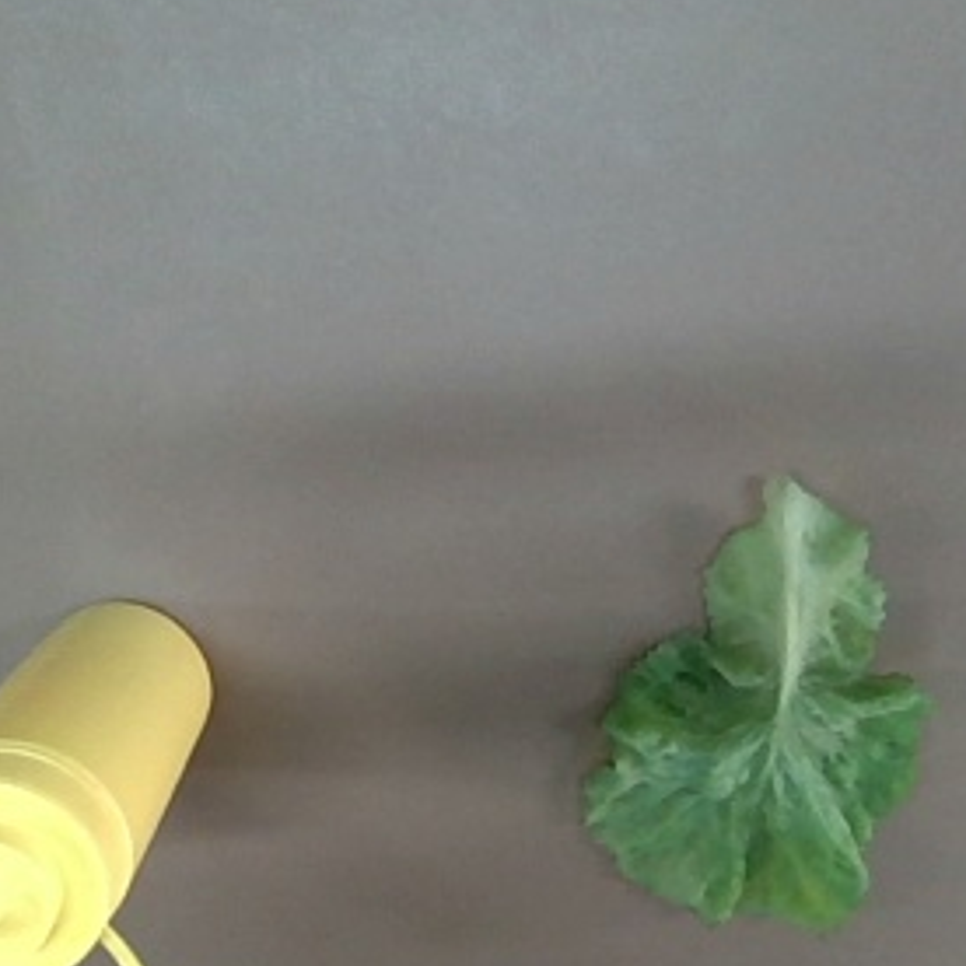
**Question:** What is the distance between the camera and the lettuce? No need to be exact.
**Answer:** approx. 486mm

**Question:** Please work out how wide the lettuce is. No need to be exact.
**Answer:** approx. 109mm

